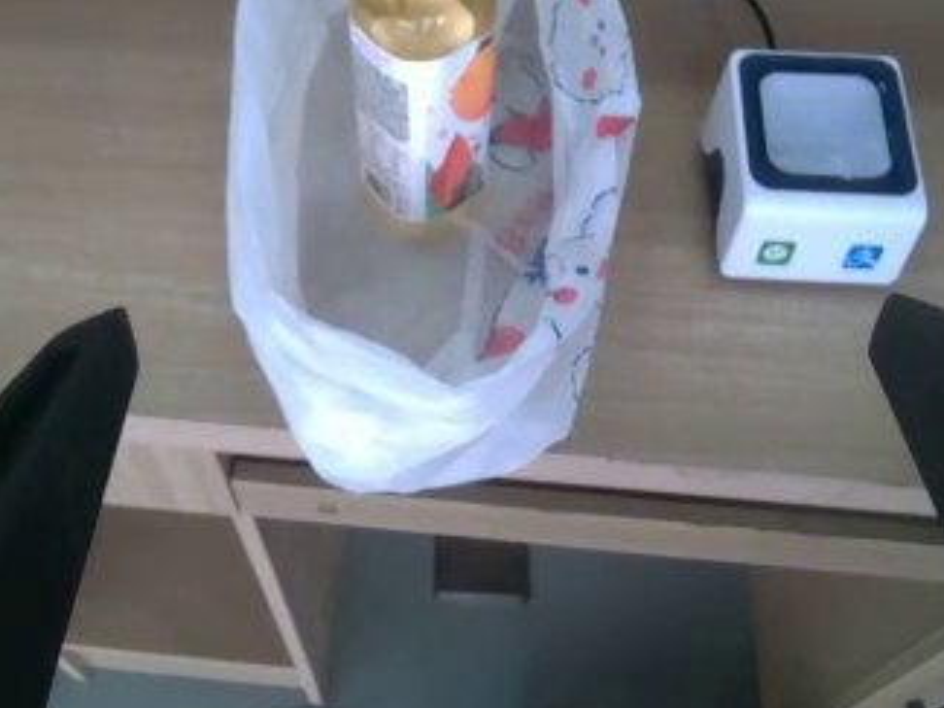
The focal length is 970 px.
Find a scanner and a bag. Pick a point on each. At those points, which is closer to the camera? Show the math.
Scanner: pixel (814, 164), depth: about 46.7 cm
Bag: pixel (426, 388), depth: about 36.6 cm
Comparison: 36.6 < 46.7
Answer: bag
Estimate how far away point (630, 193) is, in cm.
53.3
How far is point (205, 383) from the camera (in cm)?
46.3
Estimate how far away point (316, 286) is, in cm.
49.0
